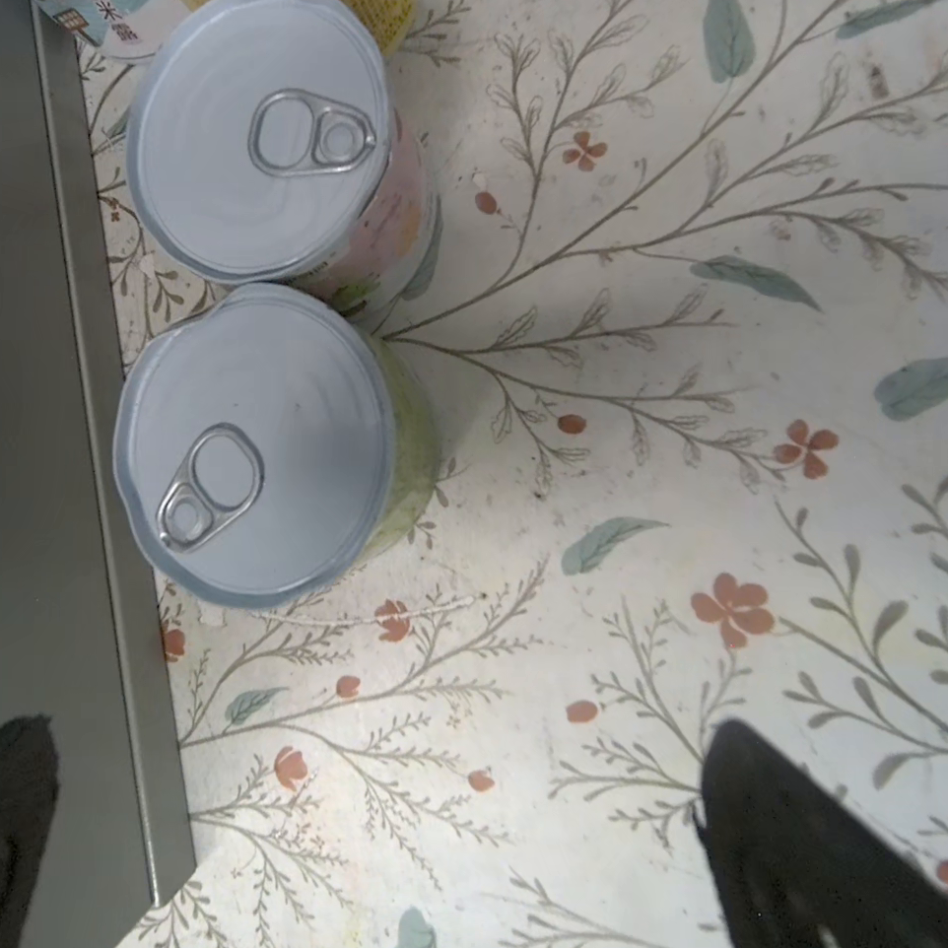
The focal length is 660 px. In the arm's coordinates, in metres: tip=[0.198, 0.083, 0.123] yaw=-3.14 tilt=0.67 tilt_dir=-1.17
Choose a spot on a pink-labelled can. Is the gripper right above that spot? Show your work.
Pink-labelled can: at (277, 170)
Going straight down, the gripper lands at: (480, 608)
Offset right in the image ≈ -0.040 m
Offset up in the image ≈ 0.110 m
Image right, in the arm's axes = (cos(yaw), sin(yaw)) = (cos(-3.14), sin(-3.14)) = (-1.000, -0.002)
Image up, in the arm's axes = (-sin(yaw), cos(yaw)) = (0.002, -1.000)
Move = offset right × image right + offset up × image up = -0.040 × (-1.000, -0.002) + 0.110 × (0.002, -1.000) = (0.040, -0.110) m
Target = tip + move = (0.198, 0.083) + (0.040, -0.110) = (0.238, -0.027) m
Length of the move = √(0.040² + (-0.110)²) = 0.117 m
Lined up (within 0.02 m)? 0.117 ≥ 0.02, so no
